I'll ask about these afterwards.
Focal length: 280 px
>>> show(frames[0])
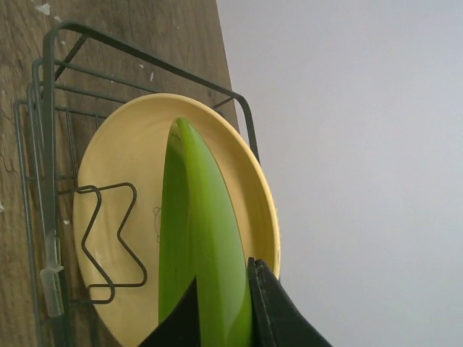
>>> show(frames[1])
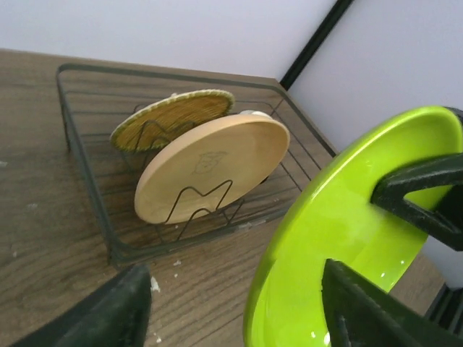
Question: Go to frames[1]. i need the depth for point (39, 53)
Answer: 48.3 cm

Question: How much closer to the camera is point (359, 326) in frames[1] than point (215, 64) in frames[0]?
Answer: 48.7 cm

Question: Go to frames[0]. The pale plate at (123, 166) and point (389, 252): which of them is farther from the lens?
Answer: point (389, 252)

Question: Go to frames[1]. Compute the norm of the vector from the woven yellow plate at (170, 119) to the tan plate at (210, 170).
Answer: 8.8 cm

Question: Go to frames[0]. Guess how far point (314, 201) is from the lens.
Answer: 52.1 cm

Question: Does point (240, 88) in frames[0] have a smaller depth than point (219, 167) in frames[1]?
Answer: no

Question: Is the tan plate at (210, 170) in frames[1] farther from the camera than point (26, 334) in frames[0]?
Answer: yes

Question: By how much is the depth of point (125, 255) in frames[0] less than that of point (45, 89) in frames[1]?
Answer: 21.1 cm

